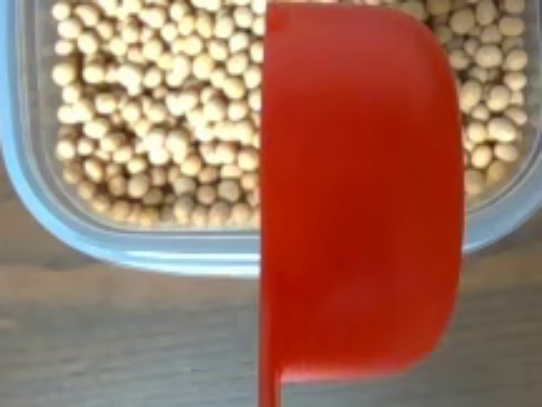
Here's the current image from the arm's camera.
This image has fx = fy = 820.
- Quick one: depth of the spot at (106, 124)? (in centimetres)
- 24.3 cm
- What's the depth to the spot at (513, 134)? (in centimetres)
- 22.5 cm
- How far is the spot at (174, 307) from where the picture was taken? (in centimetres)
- 29.7 cm
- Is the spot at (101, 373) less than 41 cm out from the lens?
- yep
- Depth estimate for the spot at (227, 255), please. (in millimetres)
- 225 mm
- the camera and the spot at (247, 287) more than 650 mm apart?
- nope
